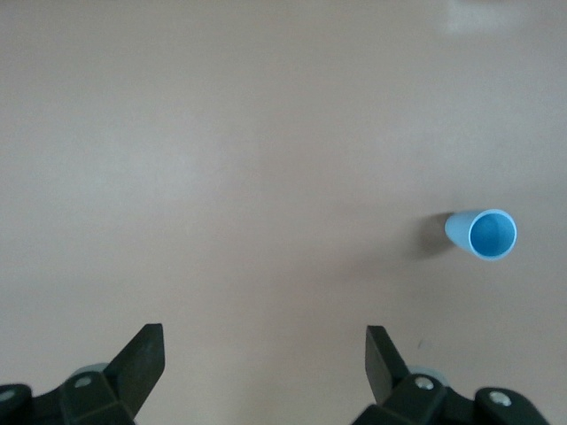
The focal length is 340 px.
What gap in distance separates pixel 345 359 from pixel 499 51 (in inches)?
24.95

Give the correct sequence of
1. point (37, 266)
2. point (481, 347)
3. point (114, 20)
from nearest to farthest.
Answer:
point (114, 20)
point (37, 266)
point (481, 347)

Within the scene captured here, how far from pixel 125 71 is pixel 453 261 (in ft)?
2.267

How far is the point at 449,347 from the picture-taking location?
26.27 inches

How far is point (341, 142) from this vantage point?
62.0cm

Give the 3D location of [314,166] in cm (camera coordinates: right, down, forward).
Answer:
(5.2, -9.0, 62.3)

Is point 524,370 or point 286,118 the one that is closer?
point 286,118

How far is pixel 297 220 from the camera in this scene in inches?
24.92

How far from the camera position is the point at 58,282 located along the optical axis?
0.633m

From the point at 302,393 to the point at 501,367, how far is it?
39.9 centimetres

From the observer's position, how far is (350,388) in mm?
671

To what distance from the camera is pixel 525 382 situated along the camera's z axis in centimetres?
67.9

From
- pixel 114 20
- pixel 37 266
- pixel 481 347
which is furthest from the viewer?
pixel 481 347

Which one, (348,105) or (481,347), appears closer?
(348,105)

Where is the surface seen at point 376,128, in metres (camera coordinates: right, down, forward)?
(0.164, -0.158, 0.619)

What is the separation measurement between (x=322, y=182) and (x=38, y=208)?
51.9 centimetres

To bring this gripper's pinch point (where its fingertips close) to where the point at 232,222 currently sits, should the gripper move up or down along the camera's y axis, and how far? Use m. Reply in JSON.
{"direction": "up", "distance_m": 0.051}

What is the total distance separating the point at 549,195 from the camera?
0.640 meters

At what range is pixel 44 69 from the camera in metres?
0.593

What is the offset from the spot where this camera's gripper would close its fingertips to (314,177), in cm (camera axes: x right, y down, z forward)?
(6.2, -13.3, 46.1)

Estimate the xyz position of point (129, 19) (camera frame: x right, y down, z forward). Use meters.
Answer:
(-0.271, -0.340, 0.588)

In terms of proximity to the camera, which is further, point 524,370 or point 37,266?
point 524,370

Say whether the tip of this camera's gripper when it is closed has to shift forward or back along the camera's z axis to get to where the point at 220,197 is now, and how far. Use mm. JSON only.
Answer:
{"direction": "forward", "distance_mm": 460}

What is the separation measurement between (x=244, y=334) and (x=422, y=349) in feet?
1.135

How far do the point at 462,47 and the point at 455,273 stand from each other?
1.355 ft

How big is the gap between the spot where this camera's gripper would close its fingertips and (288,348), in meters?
0.530

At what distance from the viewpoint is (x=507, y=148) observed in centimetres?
62.9
